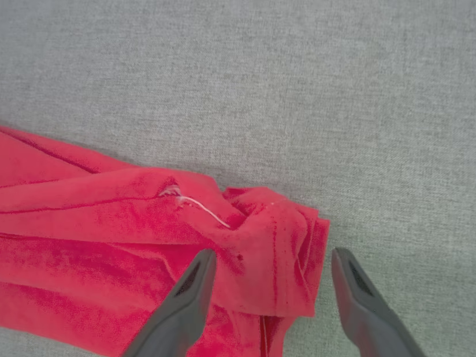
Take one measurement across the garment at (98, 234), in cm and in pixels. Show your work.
Actual span ≈ 10.5 cm
Edge pixels: (70, 344), (117, 160)
Span in pixels = √((117 − 70)² + (344 − 160)²) = 190 px
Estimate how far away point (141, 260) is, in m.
0.149
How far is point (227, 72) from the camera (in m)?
0.163
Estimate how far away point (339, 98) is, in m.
0.153
